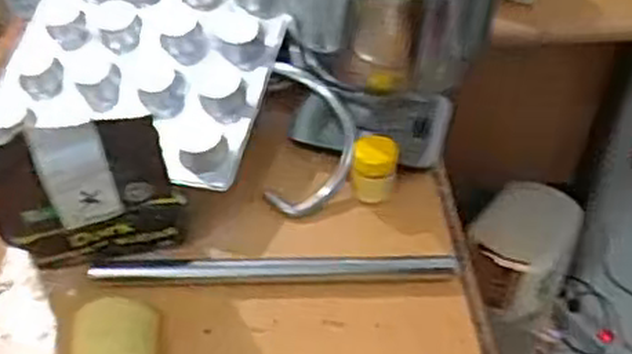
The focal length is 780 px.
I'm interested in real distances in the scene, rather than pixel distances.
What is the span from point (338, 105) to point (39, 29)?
14.42 inches

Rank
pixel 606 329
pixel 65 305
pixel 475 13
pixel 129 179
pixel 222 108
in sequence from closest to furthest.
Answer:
pixel 129 179 < pixel 65 305 < pixel 222 108 < pixel 475 13 < pixel 606 329

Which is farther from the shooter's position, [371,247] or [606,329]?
[606,329]

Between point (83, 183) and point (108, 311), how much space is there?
4.63 inches

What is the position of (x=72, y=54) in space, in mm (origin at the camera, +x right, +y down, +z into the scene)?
(-282, -142, 896)

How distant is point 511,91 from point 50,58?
2.395 ft

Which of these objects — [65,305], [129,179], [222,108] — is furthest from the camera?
[222,108]

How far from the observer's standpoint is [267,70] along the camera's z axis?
84.3cm

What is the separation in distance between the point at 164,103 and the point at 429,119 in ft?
1.005

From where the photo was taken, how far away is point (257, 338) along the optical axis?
722 mm

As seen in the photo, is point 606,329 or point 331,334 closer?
point 331,334

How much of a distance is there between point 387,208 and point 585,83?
1.923ft

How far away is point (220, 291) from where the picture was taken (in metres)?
0.755

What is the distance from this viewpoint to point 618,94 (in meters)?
1.391

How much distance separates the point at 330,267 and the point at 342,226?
0.073 metres

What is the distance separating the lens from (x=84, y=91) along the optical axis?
2.790ft

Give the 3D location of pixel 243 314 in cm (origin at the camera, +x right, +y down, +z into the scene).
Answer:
(-6.9, 13.1, 73.6)

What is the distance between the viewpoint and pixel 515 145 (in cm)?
143.2

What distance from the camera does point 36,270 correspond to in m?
0.768

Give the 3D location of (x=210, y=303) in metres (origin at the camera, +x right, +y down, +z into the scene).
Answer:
(-0.102, 0.123, 0.751)

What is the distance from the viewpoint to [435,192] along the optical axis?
33.78 inches

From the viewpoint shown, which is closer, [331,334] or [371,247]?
[331,334]

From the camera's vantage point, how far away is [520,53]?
117.0cm
